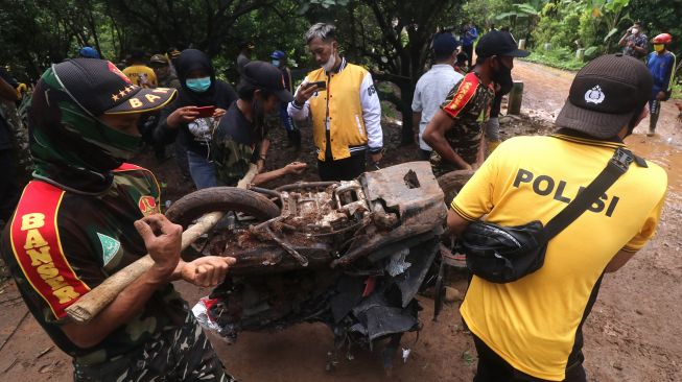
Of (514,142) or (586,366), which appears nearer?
(514,142)

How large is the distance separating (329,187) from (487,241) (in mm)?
1501

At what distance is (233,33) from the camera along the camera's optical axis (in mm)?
8008

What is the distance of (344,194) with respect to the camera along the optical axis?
2.87 meters

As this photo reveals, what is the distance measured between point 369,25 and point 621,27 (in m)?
14.7

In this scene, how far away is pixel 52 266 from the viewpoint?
1.44m

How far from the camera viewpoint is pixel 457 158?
365cm

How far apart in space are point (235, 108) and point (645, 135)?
9.31m

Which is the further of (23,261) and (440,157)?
(440,157)

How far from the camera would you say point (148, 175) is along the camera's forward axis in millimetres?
2115

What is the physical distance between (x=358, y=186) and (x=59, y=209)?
1.82 m

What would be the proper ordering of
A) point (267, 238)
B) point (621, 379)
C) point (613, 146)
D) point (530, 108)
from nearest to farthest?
point (613, 146), point (267, 238), point (621, 379), point (530, 108)

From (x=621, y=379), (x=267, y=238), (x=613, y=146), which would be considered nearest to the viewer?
(x=613, y=146)

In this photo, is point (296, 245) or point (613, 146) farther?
point (296, 245)

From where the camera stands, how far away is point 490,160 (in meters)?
1.83

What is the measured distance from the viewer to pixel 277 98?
130 inches

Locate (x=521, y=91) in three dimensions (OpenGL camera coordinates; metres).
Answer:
(4.24, 2.34, -9.19)

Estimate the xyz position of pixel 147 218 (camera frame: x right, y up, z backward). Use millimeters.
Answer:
(-762, -109, -1545)

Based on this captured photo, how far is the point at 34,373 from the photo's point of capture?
327 centimetres

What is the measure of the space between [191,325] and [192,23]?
22.6 ft

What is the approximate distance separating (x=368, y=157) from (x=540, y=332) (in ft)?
17.8

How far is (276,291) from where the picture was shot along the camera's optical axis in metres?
2.88

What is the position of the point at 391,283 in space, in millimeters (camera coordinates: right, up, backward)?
(354, -653, -2770)
